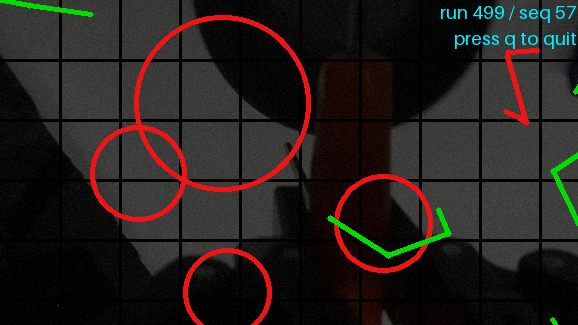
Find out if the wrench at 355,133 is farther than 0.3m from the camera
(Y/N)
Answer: N
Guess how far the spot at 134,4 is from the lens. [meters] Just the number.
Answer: 0.481
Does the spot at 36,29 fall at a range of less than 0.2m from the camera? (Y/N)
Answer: N
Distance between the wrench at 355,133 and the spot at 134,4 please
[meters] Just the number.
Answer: 0.382
